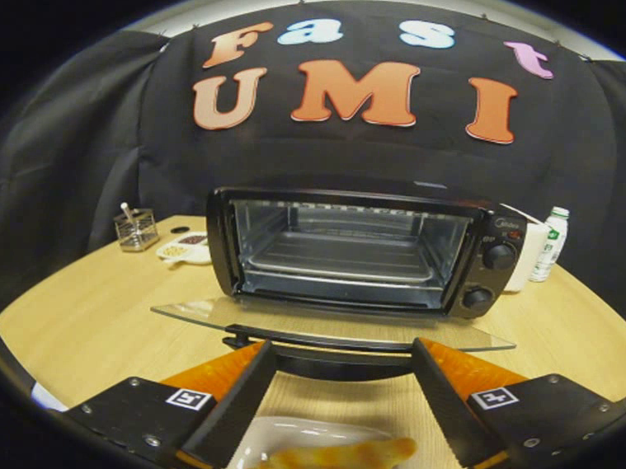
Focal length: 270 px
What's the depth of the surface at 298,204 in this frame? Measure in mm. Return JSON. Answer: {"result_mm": 253}
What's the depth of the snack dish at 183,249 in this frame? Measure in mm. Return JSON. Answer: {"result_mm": 529}
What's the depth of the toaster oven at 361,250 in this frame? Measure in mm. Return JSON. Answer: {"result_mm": 379}
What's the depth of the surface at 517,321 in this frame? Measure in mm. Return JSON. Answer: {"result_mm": 269}
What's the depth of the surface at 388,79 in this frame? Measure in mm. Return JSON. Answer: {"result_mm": 614}
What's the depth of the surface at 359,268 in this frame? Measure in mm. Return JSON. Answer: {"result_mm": 319}
